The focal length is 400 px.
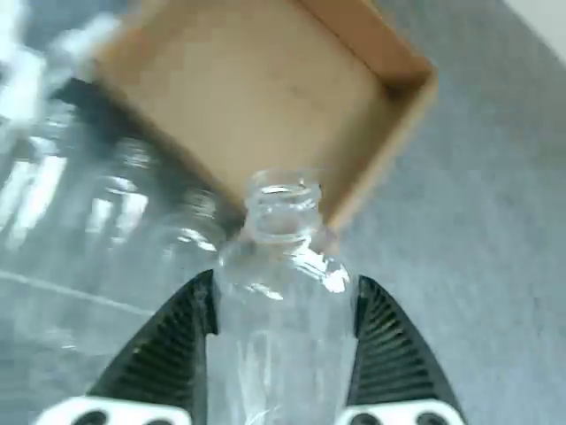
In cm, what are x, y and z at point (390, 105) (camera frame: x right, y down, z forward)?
(7.1, -7.9, 29.4)

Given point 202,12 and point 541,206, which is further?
point 541,206

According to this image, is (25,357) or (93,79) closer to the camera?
(25,357)

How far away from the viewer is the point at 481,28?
1.135 ft

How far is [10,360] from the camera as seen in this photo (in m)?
0.203

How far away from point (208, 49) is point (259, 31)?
39mm

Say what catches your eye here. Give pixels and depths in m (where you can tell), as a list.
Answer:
- cardboard box (257, 88): 0.267 m
- clear bottle (279, 293)

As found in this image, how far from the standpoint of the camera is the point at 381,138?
26.5cm

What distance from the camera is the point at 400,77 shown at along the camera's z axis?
0.283 meters

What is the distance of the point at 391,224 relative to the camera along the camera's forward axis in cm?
28.9

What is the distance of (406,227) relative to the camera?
29.2 centimetres

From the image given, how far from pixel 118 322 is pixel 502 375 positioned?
272 mm

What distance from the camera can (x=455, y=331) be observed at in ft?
0.958

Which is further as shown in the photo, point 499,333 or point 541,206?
point 541,206

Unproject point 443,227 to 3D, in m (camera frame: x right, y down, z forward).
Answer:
(0.114, 0.011, 0.303)

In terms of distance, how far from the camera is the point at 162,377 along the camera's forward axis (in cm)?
8.4

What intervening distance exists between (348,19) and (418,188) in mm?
129

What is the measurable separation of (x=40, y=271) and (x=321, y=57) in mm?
222
